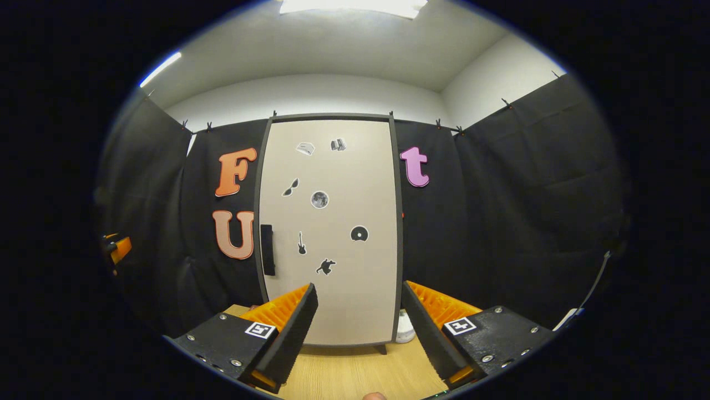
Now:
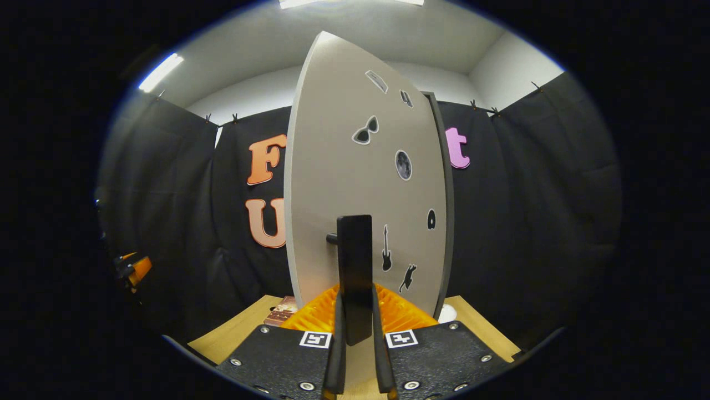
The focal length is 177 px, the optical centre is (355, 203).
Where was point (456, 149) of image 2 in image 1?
[416, 168]
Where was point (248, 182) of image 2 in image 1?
[216, 193]
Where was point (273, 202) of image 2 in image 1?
[239, 215]
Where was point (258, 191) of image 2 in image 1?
[225, 203]
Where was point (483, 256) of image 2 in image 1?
[441, 268]
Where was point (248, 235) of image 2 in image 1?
[214, 246]
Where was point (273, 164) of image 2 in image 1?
[240, 177]
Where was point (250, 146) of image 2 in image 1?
[221, 157]
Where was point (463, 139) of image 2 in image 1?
[424, 158]
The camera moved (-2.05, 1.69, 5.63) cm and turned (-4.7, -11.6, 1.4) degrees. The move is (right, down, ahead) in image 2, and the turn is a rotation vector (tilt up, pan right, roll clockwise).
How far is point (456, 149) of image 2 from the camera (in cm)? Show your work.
Same point in image 1: (416, 168)
Lens distortion: too large to triangulate
Depth by eye ≈ 89.6 cm
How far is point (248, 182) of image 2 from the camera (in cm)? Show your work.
Same point in image 1: (216, 193)
Lens distortion: too large to triangulate
Depth by eye ≈ 89.8 cm
